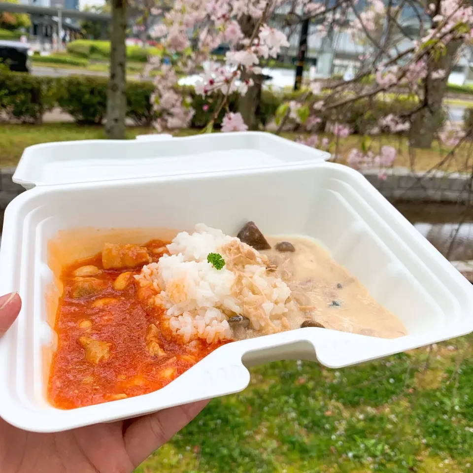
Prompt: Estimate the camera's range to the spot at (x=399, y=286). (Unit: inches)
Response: 11.8

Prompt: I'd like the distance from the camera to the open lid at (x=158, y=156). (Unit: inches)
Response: 15.5

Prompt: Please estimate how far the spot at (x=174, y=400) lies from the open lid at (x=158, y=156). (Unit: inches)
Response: 8.2

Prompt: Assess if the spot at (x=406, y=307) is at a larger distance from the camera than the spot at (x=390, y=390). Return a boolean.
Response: False

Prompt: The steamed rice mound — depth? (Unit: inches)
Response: 11.4

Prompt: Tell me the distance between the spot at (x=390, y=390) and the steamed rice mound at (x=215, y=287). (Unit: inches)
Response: 10.6

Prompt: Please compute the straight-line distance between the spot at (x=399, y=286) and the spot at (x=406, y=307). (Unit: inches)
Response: 0.5

